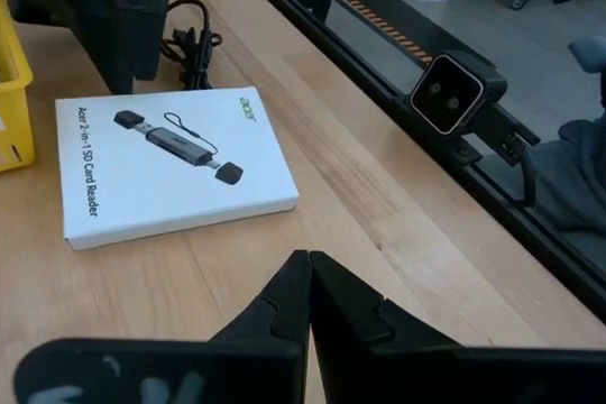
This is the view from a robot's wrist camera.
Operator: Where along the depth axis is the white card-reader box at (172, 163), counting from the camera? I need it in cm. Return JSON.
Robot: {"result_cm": 19.2}
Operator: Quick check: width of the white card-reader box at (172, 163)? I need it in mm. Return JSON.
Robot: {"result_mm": 115}
